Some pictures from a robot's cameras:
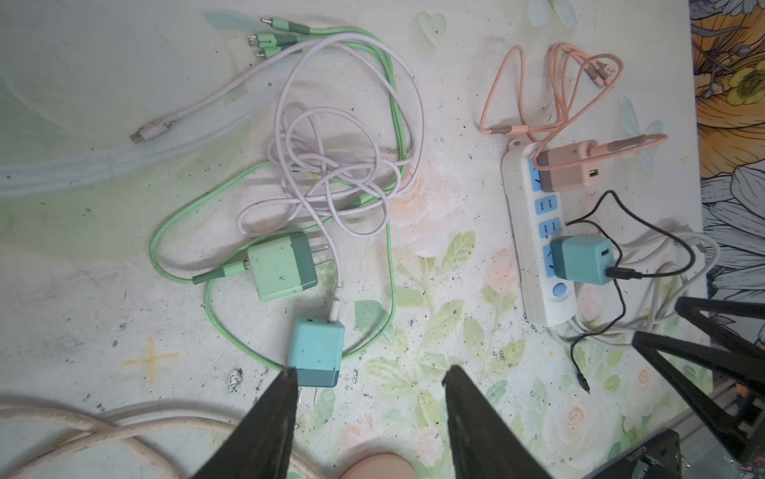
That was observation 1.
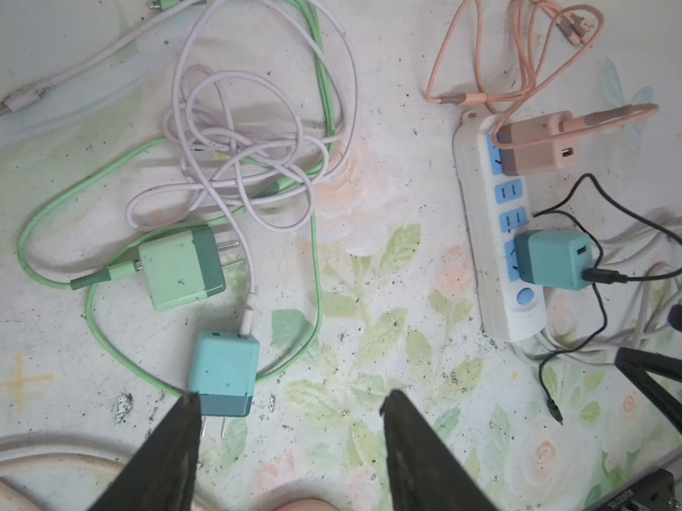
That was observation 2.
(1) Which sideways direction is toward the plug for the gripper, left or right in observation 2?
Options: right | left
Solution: right
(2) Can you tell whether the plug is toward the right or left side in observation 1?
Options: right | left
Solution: right
